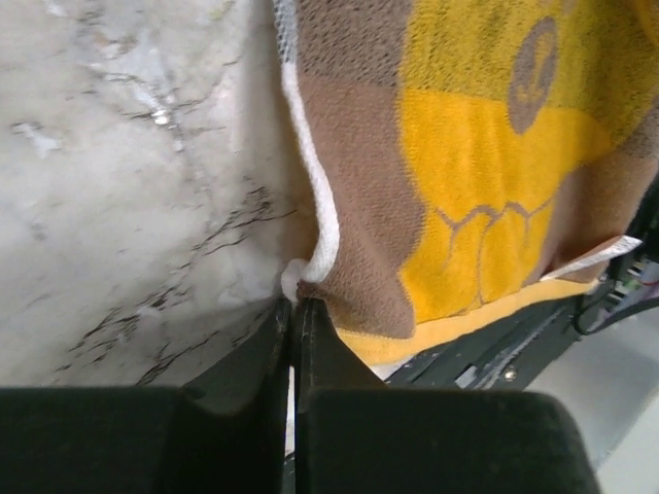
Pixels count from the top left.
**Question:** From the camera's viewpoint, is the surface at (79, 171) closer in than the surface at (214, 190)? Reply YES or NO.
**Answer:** YES

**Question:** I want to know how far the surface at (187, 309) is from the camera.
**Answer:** 5.1 inches

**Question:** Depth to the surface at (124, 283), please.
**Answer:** 4.5 inches

